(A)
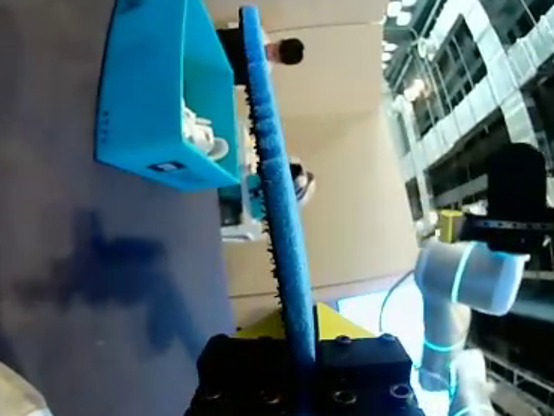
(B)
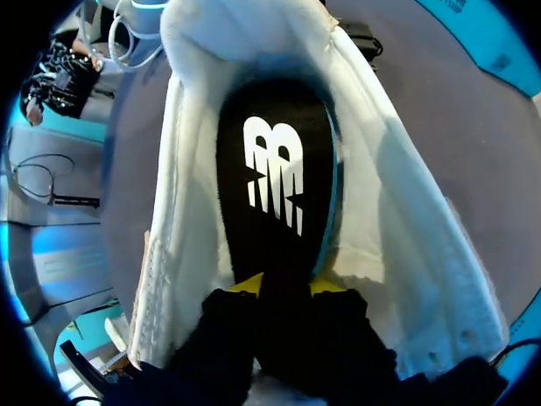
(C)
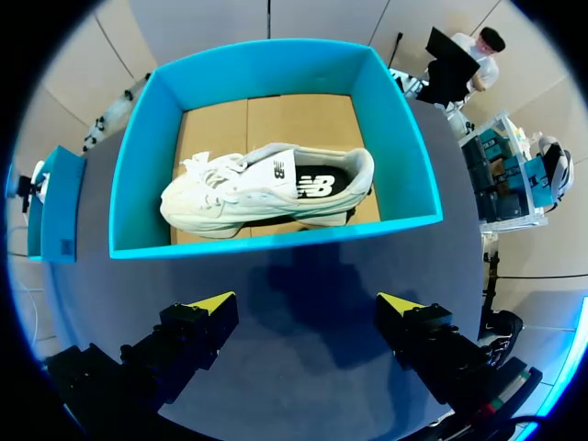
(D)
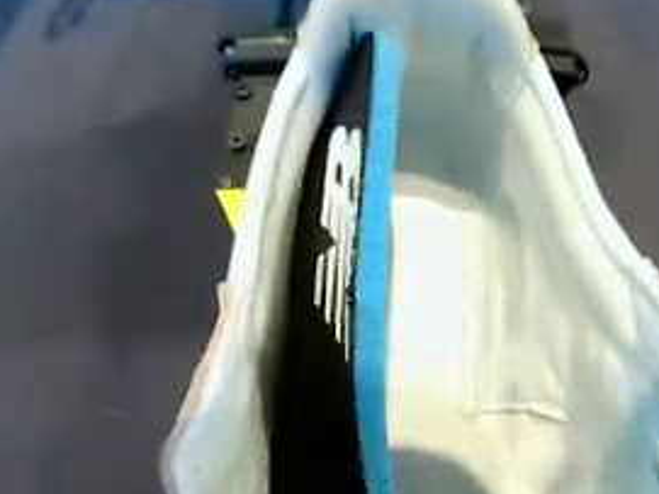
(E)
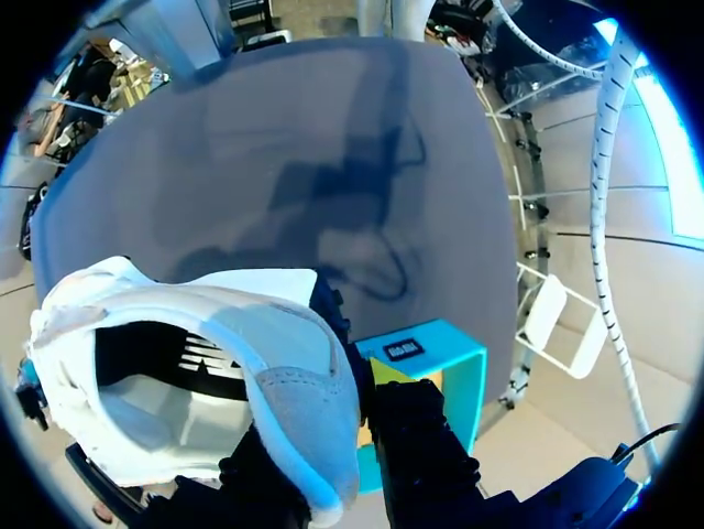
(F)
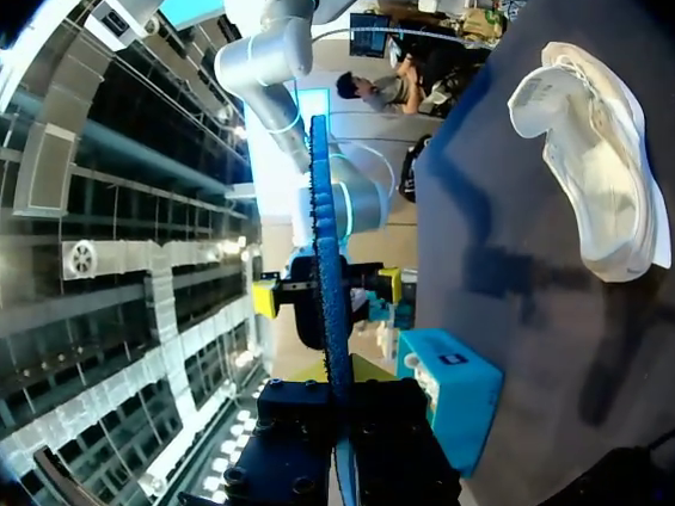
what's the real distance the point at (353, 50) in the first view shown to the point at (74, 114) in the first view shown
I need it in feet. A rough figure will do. roughly 8 feet
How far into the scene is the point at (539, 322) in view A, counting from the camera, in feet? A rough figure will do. roughly 14 feet
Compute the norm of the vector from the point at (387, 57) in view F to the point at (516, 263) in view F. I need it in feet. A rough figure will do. roughly 9 feet
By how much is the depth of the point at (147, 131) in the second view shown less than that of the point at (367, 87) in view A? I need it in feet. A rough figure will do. 8 feet
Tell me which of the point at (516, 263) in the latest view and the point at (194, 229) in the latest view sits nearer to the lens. the point at (516, 263) in the latest view
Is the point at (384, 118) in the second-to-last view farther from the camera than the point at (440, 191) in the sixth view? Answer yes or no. no
